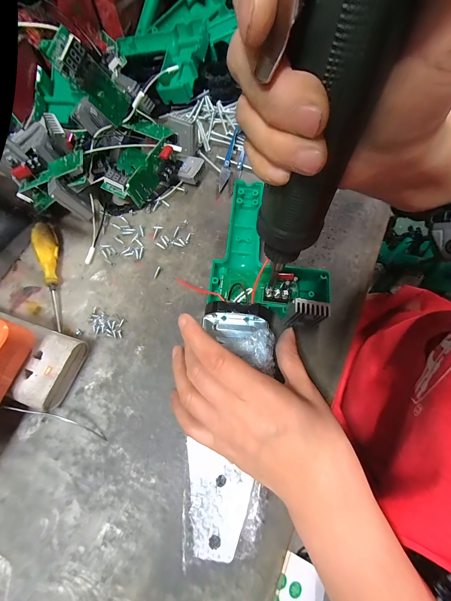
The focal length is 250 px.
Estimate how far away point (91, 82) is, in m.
0.25
